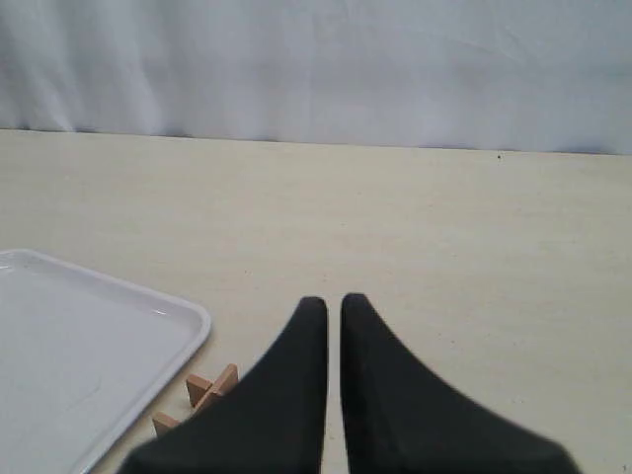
Distance of the wooden lattice puzzle @ (207, 387) from the lens? A rough figure will do. Reply in plain English.

It's about 32 cm away.

I'd like the distance from the camera to the spot at (574, 24). A rough figure will do. Reply in plain English.

It's roughly 58 cm from the lens.

Are the camera and the spot at (469, 101) separated by more than 40 cm? (yes/no)

Yes.

what is distance of the spot at (393, 243) to the camera
A rough figure will do. Reply in plain English.

About 49 cm.

distance from camera to the spot at (27, 247)? A rough figure will do. Reply in plain English.

About 50 cm.

